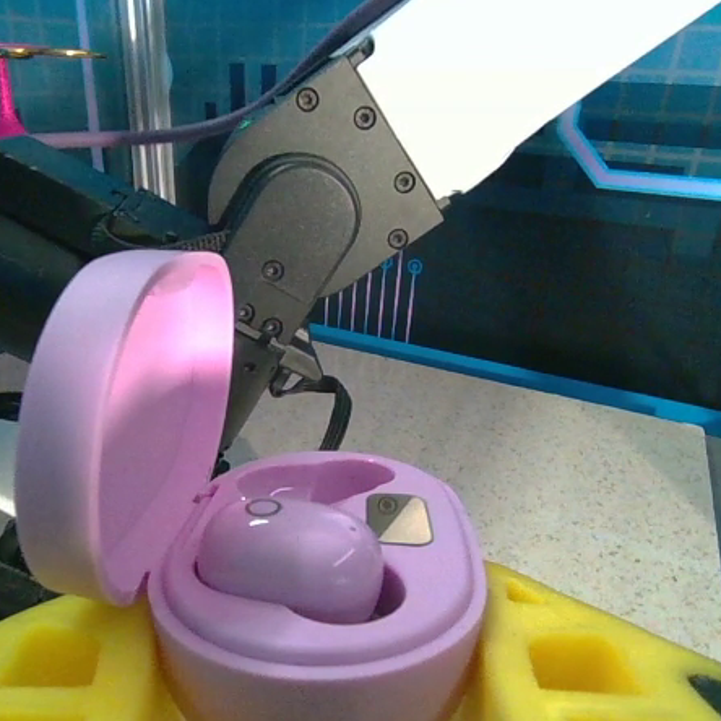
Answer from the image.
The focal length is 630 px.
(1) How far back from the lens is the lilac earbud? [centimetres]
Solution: The lilac earbud has a depth from the camera of 6.3 cm.
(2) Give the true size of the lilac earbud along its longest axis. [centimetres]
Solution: The estimate for the length of the lilac earbud is 2.0 cm.
